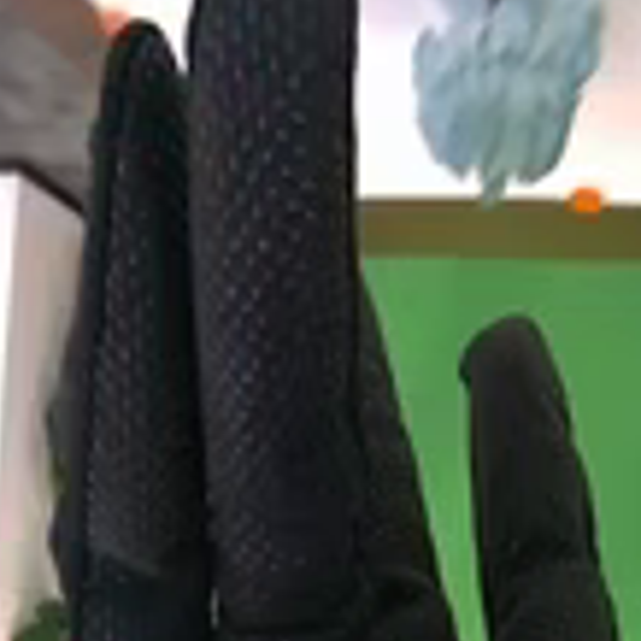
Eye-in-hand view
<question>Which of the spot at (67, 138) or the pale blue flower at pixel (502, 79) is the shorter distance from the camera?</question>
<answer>pale blue flower at pixel (502, 79)</answer>
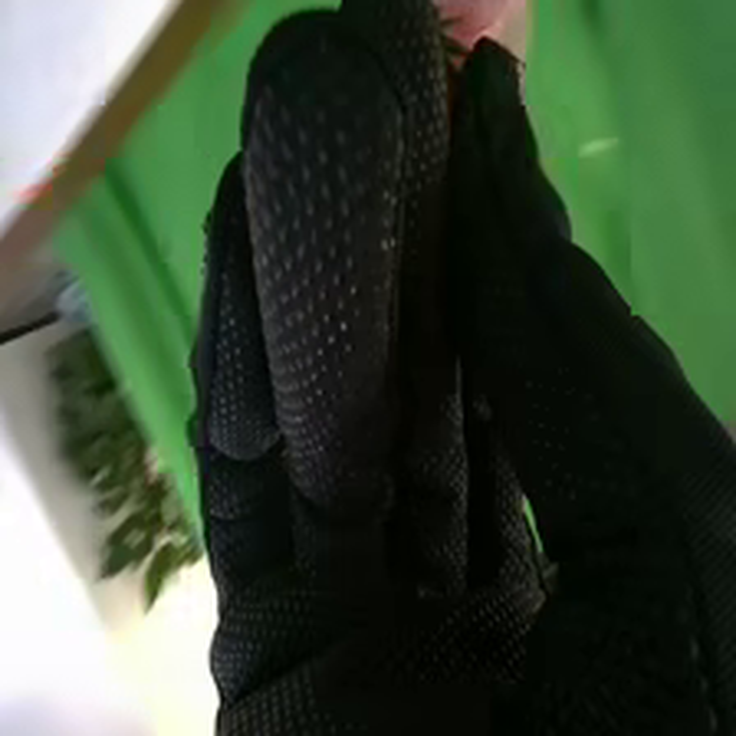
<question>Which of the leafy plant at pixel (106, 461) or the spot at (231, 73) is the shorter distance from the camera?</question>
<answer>spot at (231, 73)</answer>
